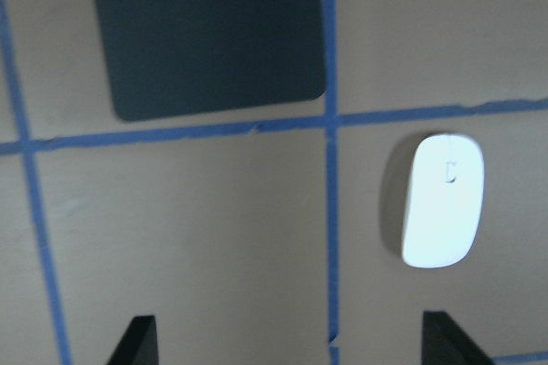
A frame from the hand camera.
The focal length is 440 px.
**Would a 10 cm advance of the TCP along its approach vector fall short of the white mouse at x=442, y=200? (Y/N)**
Y

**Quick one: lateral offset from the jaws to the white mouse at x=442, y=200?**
right 141 mm

